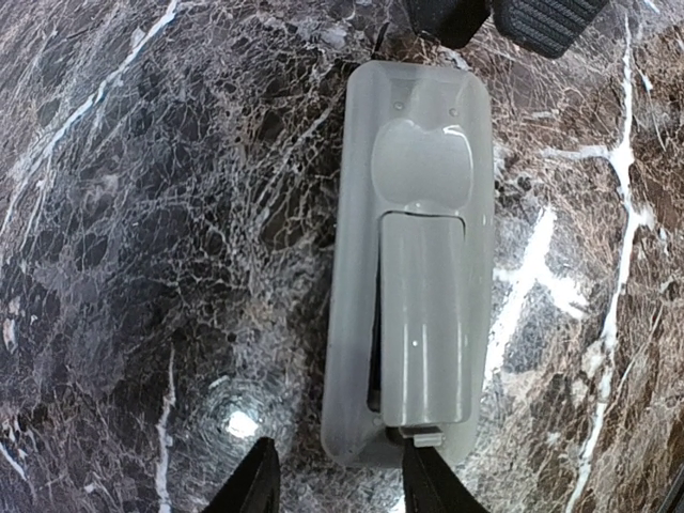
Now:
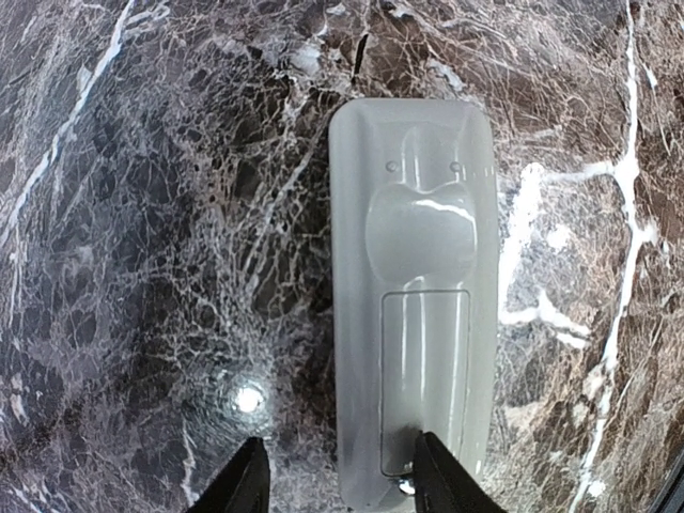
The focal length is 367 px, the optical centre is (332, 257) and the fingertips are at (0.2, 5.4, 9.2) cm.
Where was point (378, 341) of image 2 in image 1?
[376, 258]
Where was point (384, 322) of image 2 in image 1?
[383, 237]
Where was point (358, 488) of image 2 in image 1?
[341, 434]
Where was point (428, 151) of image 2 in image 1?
[431, 99]
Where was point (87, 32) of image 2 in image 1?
[145, 2]
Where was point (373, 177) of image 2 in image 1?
[382, 115]
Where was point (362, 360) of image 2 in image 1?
[359, 277]
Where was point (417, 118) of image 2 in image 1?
[424, 76]
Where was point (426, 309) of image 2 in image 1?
[424, 230]
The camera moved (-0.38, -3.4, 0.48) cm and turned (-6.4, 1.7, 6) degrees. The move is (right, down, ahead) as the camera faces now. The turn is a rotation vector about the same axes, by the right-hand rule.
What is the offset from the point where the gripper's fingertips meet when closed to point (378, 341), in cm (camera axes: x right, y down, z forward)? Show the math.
In image 1: (376, 258)
Lens distortion: small
Corrected for the turn = (376, 258) rotated by (6.4, -1.7, -6) degrees = (363, 213)
Shift in y = 213 - 341 = -128 px
Pixels from centre = 213 - 257 = -44 px
Depth = (focal length * move down - pixels from centre * move ahead) / shift = (367 * (-3.4) - (-44) * 0.48) / (-128) = (-1247.8 - (-21.12)) / (-128) = -1226.68 / (-128) = 9.6 cm
Right of the camera = (x - centre x) * depth / focal length = (378 - 332) * 9.6 / 367 = 1.2 cm
Down from the camera = (y - centre y) * depth / focal length = (341 - 257) * 9.6 / 367 = 2.2 cm
From the fingertips = (right, down, depth) - fingertips = (1.2, 2.2, 9.6) - (0.2, 5.4, 9.2) = (1.0, -3.2, 0.4) cm
Between the fingers? no
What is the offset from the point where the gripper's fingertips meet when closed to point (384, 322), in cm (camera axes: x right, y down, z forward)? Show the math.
In image 1: (383, 237)
Lens distortion: small
Corrected for the turn = (383, 237) rotated by (6.4, -1.7, -6) degrees = (368, 191)
Shift in y = 191 - 322 = -131 px
Pixels from centre = 191 - 257 = -66 px
Depth = (focal length * move down - pixels from centre * move ahead) / shift = (367 * (-3.4) - (-66) * 0.48) / (-131) = (-1247.8 - (-31.68)) / (-131) = -1216.12 / (-131) = 9.3 cm
Right of the camera = (x - centre x) * depth / focal length = (384 - 332) * 9.3 / 367 = 1.3 cm
Down from the camera = (y - centre y) * depth / focal length = (322 - 257) * 9.3 / 367 = 1.6 cm
From the fingertips = (right, down, depth) - fingertips = (1.3, 1.6, 9.3) - (0.2, 5.4, 9.2) = (1.1, -3.8, 0.1) cm
Between the fingers? no
